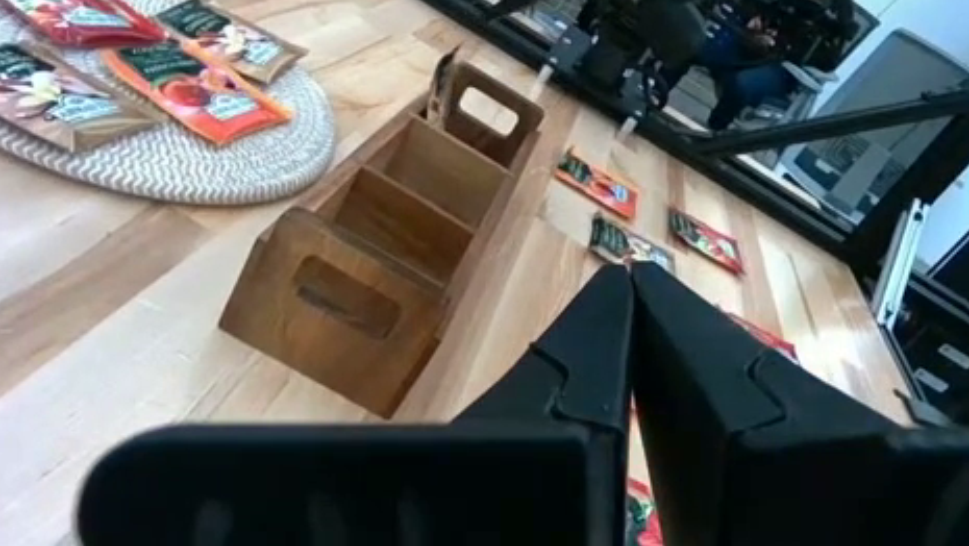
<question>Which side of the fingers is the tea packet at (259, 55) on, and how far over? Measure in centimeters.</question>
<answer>20.5 cm to the left</answer>
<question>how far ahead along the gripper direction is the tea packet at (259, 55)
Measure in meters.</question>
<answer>Approximately 0.321 m</answer>
